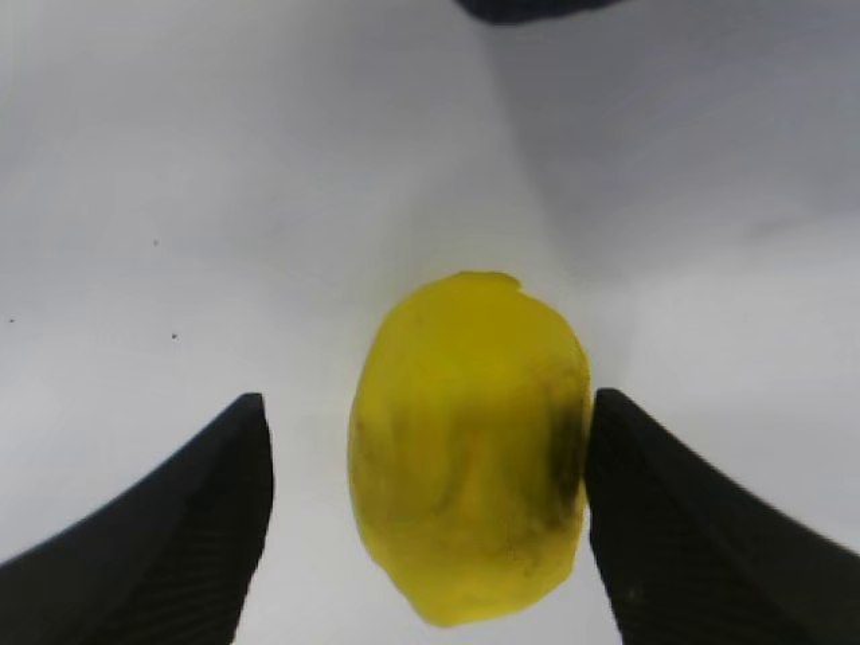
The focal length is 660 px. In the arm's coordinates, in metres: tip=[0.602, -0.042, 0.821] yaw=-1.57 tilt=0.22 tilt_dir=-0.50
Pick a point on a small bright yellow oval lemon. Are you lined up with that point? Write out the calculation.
Small bright yellow oval lemon: at (466, 449)
Going straight down, the gripper lands at: (426, 436)
Gap right in the picture ~ 0.006 m
Gap up in the picture ~ 0.001 m
Picture right, in the arm's axes = (cos(yaw), sin(yaw)) = (cos(-1.57), sin(-1.57)) = (0.001, -1.000)
Picture up, in the arm's axes = (-sin(yaw), cos(yaw)) = (1.000, 0.001)
Move = gap right * picture right + gap up * picture up = 0.006 * (0.001, -1.000) + 0.001 * (1.000, 0.001) = (0.001, -0.006) m
New position = tip + move = (0.602, -0.042) + (0.001, -0.006) = (0.603, -0.048) m
Length of the move = sqrt(0.001**2 + (-0.006)**2) = 0.006 m
Lined up (within 0.02 m)? 0.006 < 0.02, so yes
